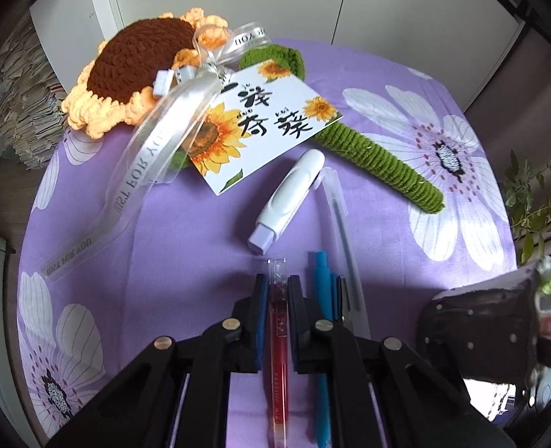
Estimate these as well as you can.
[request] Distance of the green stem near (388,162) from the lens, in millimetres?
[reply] 147 millimetres
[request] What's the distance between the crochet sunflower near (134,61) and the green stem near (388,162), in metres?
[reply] 0.232 metres
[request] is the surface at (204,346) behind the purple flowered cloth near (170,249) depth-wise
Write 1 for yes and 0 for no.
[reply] 0
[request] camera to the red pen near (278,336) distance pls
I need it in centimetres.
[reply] 11.1 centimetres
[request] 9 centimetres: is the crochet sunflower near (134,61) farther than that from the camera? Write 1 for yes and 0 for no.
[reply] 1
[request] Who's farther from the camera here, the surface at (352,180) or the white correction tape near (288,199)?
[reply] the surface at (352,180)
